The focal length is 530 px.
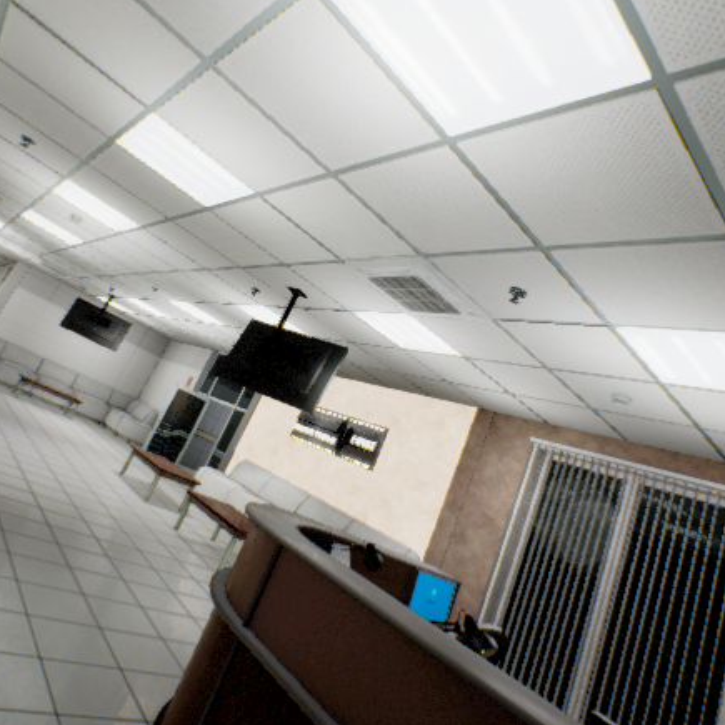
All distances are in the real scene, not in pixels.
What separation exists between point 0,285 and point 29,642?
15893 millimetres

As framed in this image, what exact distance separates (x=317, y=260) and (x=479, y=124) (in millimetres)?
2773

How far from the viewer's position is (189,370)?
15.8 m

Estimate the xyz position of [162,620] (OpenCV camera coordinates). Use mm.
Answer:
(-1605, 2025, 4431)

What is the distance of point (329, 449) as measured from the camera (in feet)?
32.5

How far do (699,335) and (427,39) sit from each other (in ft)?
8.65

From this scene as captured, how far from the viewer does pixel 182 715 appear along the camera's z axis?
2.73 m

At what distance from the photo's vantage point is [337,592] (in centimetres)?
237

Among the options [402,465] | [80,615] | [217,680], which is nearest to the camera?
[217,680]

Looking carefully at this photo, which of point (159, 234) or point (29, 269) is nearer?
point (159, 234)

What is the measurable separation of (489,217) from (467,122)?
0.80 metres

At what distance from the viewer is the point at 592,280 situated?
340 centimetres

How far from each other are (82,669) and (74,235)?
7.38m

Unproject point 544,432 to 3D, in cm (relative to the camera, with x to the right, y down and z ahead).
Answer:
(237, 87, 728)

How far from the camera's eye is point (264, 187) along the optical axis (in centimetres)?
399

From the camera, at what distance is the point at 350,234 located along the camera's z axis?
13.7 feet

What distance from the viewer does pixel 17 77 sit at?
12.7 feet

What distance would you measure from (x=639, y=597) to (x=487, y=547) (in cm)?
173

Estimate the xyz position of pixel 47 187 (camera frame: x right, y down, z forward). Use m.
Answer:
(-4.06, -2.27, 6.48)

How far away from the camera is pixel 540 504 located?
7116 millimetres

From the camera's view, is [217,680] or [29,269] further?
[29,269]

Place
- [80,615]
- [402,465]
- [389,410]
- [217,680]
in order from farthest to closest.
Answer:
[389,410]
[402,465]
[80,615]
[217,680]

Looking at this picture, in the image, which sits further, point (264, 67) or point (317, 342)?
point (317, 342)
